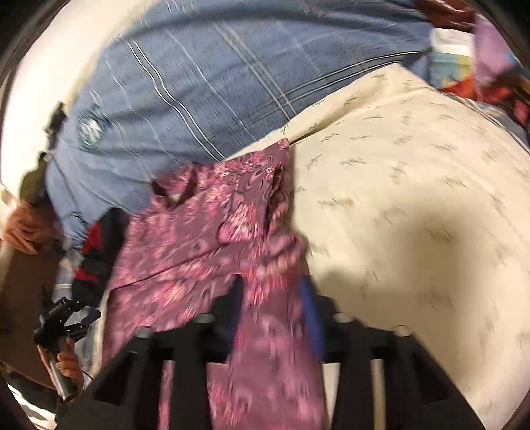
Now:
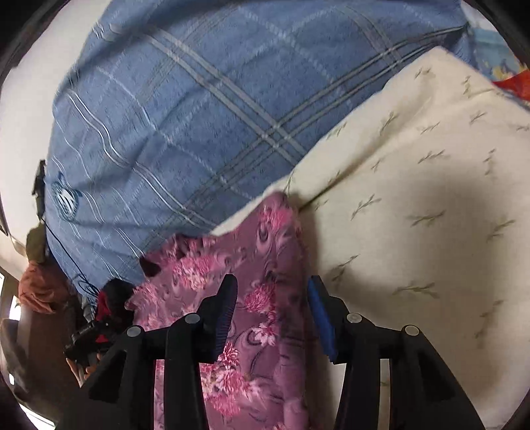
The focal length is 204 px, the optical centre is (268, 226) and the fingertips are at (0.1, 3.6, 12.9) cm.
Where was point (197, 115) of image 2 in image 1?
[236, 79]
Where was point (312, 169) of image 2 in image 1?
[298, 123]
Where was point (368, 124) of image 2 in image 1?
[337, 101]
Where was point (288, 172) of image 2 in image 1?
[283, 124]
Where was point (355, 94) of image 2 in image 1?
[333, 84]
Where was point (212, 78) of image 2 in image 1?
[251, 60]
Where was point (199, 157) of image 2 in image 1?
[229, 105]
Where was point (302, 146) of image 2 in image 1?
[295, 110]
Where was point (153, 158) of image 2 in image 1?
[194, 101]
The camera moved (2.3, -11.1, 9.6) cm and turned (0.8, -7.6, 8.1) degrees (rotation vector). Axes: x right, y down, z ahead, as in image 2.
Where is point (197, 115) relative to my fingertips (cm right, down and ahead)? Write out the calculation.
Match in image 1: (236, 79)
Lens distortion: too large to triangulate
Estimated depth ≈ 17.3 cm
Right of the camera ≈ -7.1 cm
Down from the camera ≈ -11.0 cm
Offset = (right, down, depth) - fingertips = (-7.1, -11.0, 17.3) - (0.1, 3.6, 12.9) = (-7.2, -14.6, 4.4) cm
Between the fingers? no
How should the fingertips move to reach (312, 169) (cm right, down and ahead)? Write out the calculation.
Match in image 1: (298, 123)
Lens distortion: too large to triangulate
Estimated depth ≈ 17.8 cm
Right of the camera ≈ 4.0 cm
Down from the camera ≈ -5.1 cm
Offset = (right, down, depth) - fingertips = (4.0, -5.1, 17.8) - (0.1, 3.6, 12.9) = (3.9, -8.7, 4.9) cm
Between the fingers? no
